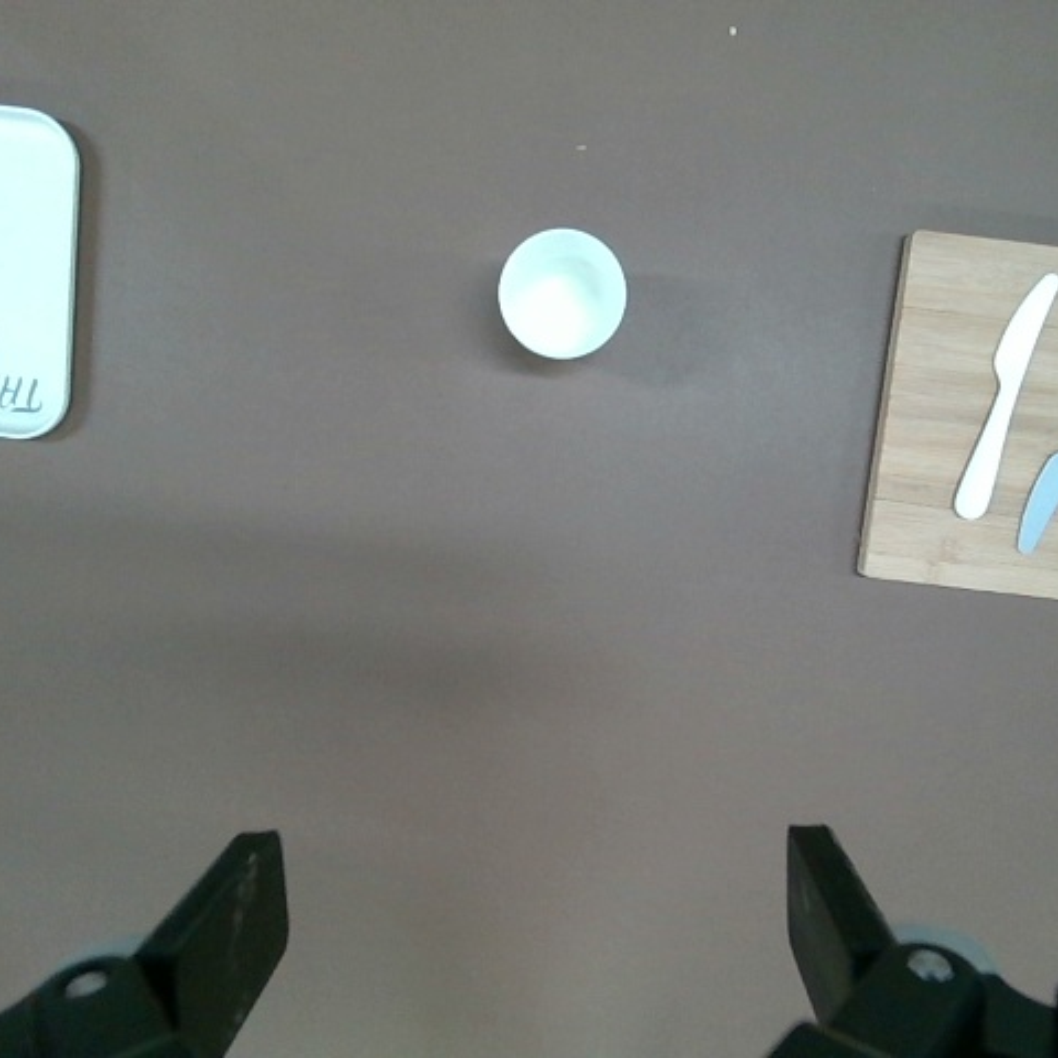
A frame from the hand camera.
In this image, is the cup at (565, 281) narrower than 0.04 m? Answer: No.
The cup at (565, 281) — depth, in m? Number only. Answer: 0.542
